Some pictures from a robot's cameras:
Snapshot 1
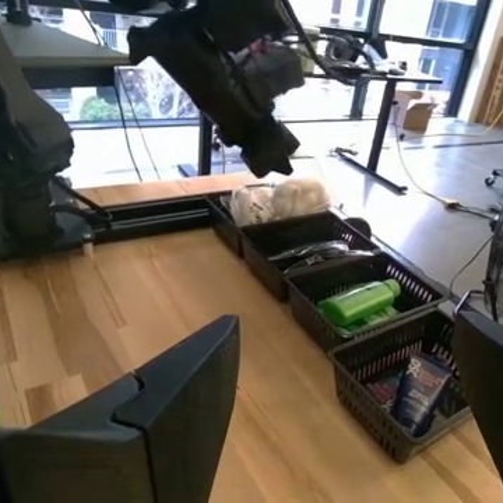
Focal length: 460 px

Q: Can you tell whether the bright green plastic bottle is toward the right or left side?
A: right
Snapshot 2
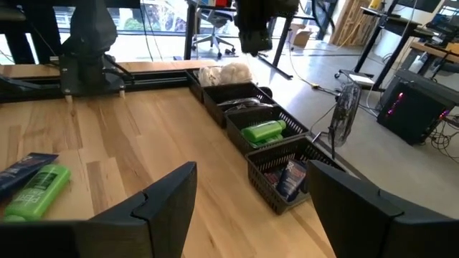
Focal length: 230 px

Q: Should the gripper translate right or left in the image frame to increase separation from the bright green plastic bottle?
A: right
